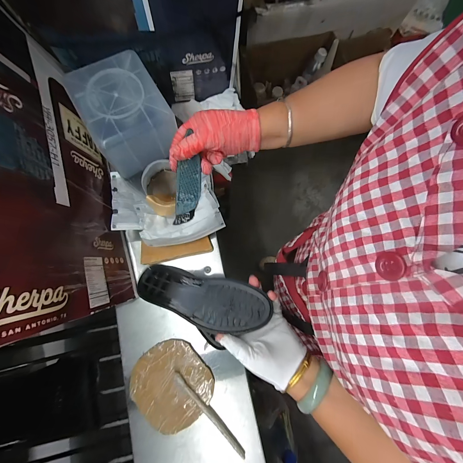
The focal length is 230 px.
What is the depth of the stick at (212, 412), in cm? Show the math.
Opposite edges: (174, 371), (245, 454)
True span: about 20.8 cm
Span in pixels = sqrt((245 - 174)^2 + (454 - 371)^2) = 109 px
Depth = focal length * true span / span in pixels = 230 * 20.8 / 109 = 43.9 cm
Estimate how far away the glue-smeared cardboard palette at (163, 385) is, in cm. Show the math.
Opposite edges: (143, 353), (197, 419)
True span: about 16.9 cm
Span in pixels = sqrt((197 - 143)^2 + (419 - 353)^2) = 85 px
Depth = focal length * true span / span in pixels = 230 * 16.9 / 85 = 45.7 cm
